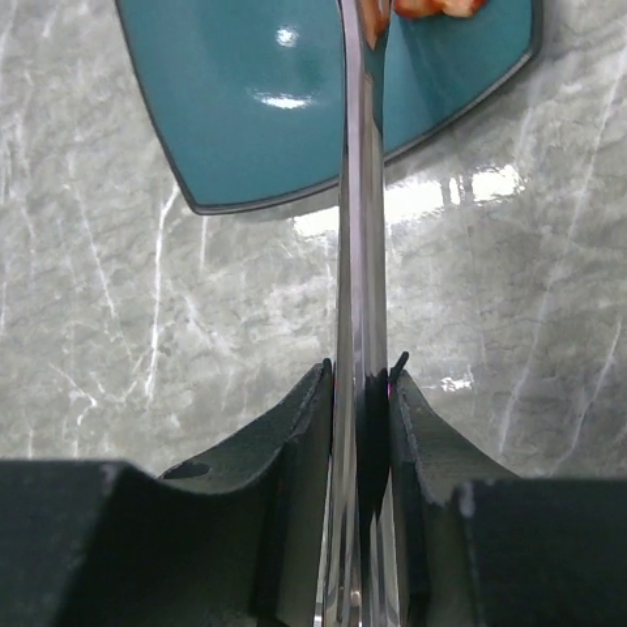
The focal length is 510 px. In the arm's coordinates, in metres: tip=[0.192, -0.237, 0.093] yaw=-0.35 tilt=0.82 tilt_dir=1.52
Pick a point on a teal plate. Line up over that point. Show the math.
Teal plate: pixel (238, 77)
Where the gripper would land: (431, 337)
Offset right in the image ≈ -0.088 m
Offset up in the image ≈ 0.118 m
Image right, in the arm's axes = (cos(yaw), sin(yaw)) = (cos(-0.35), sin(-0.35)) = (0.939, -0.343)
Image up, in the arm's axes = (-sin(yaw), cos(yaw)) = (0.343, 0.939)
Move = offset right × image right + offset up × image up = -0.088 × (0.939, -0.343) + 0.118 × (0.343, 0.939) = (-0.042, 0.141) m
New position = tip + move = (0.192, -0.237) + (-0.042, 0.141) = (0.150, -0.096) m
Distance to move = √((-0.042)² + 0.141²) = 0.147 m
Lined up already (within 0.02 m)? 0.147 ≥ 0.02, so no
